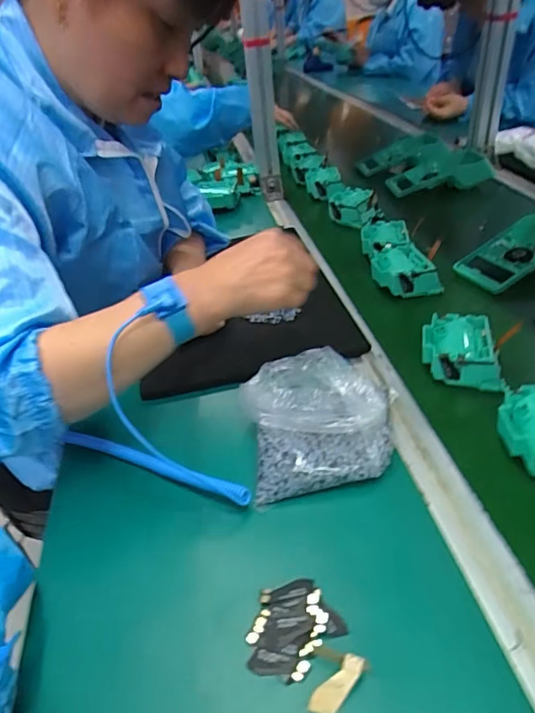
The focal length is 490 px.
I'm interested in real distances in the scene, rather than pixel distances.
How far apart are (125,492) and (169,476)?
0.041m

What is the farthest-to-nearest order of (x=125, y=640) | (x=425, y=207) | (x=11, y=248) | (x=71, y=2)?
(x=425, y=207) > (x=71, y=2) > (x=11, y=248) > (x=125, y=640)

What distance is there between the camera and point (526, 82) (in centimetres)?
135.8

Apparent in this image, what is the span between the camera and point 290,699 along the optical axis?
0.937ft

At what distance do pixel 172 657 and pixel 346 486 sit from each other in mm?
178

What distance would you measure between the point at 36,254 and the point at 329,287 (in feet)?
1.165

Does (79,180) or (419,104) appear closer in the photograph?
(79,180)

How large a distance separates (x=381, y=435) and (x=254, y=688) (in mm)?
209

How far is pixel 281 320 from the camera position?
0.596m

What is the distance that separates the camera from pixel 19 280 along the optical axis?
373 millimetres

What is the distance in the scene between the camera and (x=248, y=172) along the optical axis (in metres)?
1.007

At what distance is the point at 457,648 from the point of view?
292 millimetres

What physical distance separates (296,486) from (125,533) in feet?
0.470

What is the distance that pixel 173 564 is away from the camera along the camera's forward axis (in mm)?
363

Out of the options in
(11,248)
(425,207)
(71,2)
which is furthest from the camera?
(425,207)

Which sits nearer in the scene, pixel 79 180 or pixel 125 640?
pixel 125 640

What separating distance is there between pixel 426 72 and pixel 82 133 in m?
2.534

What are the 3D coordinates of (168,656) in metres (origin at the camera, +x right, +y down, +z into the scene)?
(-0.062, 0.189, 0.309)

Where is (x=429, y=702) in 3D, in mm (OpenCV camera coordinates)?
(92, 196, 277)

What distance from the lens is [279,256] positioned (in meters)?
0.427

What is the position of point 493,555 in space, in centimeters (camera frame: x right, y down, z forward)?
(16.0, 14.1, 34.6)

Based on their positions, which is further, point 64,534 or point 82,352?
point 64,534

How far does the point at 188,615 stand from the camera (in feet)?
1.076
